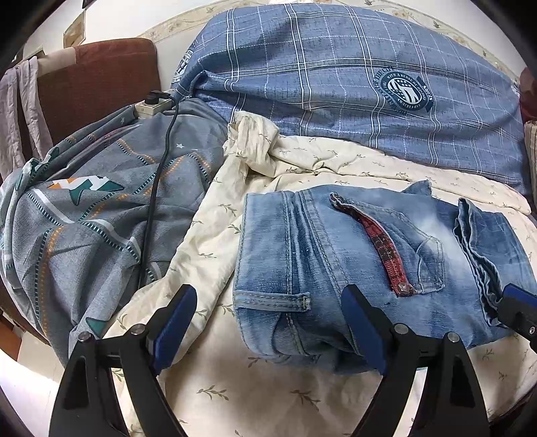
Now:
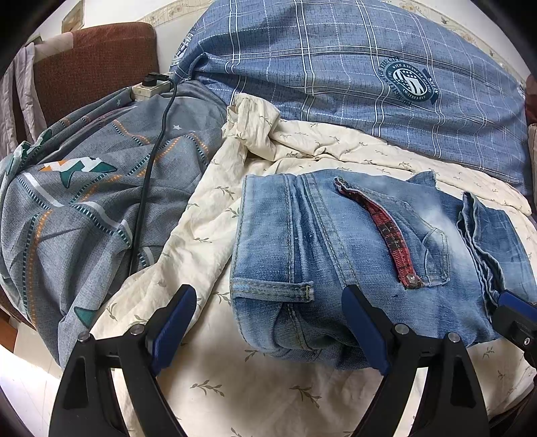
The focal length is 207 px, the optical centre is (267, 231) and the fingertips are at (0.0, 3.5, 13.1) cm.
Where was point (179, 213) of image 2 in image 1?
[184, 230]
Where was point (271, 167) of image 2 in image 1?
[271, 183]
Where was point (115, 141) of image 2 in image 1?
[121, 159]
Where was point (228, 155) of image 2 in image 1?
[229, 172]
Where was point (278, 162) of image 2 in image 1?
[277, 178]
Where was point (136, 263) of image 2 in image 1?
[145, 277]
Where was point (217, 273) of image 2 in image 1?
[221, 287]
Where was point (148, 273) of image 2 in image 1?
[157, 287]
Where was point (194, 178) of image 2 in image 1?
[198, 196]
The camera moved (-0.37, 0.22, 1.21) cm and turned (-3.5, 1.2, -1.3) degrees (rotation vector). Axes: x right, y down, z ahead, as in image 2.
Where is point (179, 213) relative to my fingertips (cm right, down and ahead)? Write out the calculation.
Same point in image 1: (184, 230)
Lens distortion: small
With the camera's turn undone = (184, 230) rotated by (3.5, -1.2, 1.3) degrees = (179, 215)
Shift in y = 215 − 213 = 2 px, too small to triangulate
Depth by eye ≈ 21.4 cm
Right of the camera ≈ -9.8 cm
Down from the camera ≈ -2.0 cm
From the fingertips = (right, down, depth) − fingertips = (-9.8, -2.0, 21.4) − (0.0, 3.5, 13.1) = (-9.8, -5.5, 8.3) cm
If I closed now, would that point be between the fingertips? no
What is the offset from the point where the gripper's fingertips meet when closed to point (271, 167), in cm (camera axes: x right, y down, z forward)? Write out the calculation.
Same point in image 1: (271, 183)
Lens distortion: small
With the camera's turn undone = (271, 183) rotated by (3.5, -1.2, 1.3) degrees = (268, 170)
Shift in x = 268 − 271 = -3 px, too small to triangulate
Depth by eye ≈ 28.9 cm
Right of the camera ≈ 0.5 cm
Down from the camera ≈ -9.2 cm
From the fingertips = (right, down, depth) − fingertips = (0.5, -9.2, 28.9) − (0.0, 3.5, 13.1) = (0.5, -12.7, 15.8) cm
If I closed now, would that point be between the fingertips? no
